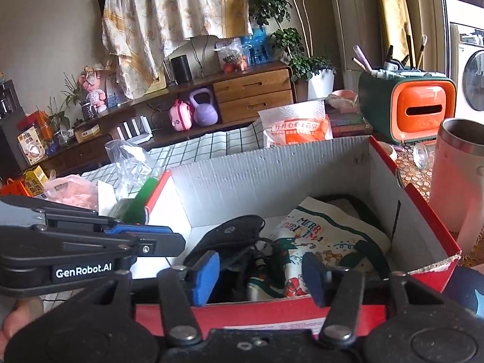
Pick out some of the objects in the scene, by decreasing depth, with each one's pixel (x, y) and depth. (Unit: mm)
green potted plant: [60, 123]; 1793 mm
purple kettlebell: [205, 114]; 1633 mm
green potted plant: [74, 93]; 1592 mm
pink rabbit figurine: [90, 81]; 1584 mm
white orange plastic packet: [307, 121]; 438 mm
red cardboard box: [192, 199]; 351 mm
white Christmas print bag: [337, 238]; 263 mm

